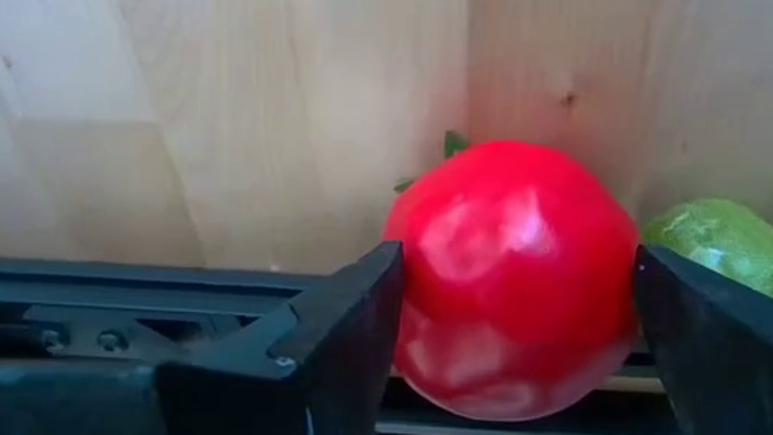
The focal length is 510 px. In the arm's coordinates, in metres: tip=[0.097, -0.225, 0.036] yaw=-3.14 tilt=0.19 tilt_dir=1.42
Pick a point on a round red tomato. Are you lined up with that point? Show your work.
Round red tomato: pixel (511, 278)
Where the gripper would land: (504, 265)
Gap right in the picture ≈ 0.001 m
Gap up in the picture ≈ 0.003 m
Picture right, in the arm's axes = (cos(yaw), sin(yaw)) = (cos(-3.14), sin(-3.14)) = (-1.000, -0.002)
Picture up, in the arm's axes = (-sin(yaw), cos(yaw)) = (0.002, -1.000)
Move = gap right * picture right + gap up * picture up = 0.001 * (-1.000, -0.002) + 0.003 * (0.002, -1.000) = (-0.001, -0.003) m
Goal = tip + move = (0.097, -0.225) + (-0.001, -0.003) = (0.096, -0.228) m
Length of the move = sqrt((-0.001)^2 + (-0.003)^2) = 0.003 m
Lined up (within 0.02 m)? 0.003 < 0.02, so yes
